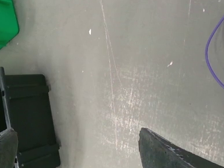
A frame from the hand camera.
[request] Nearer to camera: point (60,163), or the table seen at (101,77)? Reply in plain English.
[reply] Of point (60,163) and the table seen at (101,77), the shallower in depth is the table seen at (101,77).
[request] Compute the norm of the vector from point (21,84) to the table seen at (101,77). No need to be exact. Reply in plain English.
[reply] The real-world distance between point (21,84) and the table seen at (101,77) is approximately 116 mm.
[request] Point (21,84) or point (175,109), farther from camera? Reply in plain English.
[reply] Between point (21,84) and point (175,109), the more distant from the lens is point (21,84).
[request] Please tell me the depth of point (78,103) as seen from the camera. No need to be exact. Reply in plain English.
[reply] The z-distance from the camera to point (78,103) is 311 mm.
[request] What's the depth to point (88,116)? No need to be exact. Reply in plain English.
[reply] The range from the camera to point (88,116) is 301 mm.
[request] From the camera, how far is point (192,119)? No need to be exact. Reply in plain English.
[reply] Point (192,119) sits 226 mm from the camera.
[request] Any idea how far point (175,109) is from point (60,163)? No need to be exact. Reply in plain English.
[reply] The distance of point (175,109) from point (60,163) is about 202 mm.
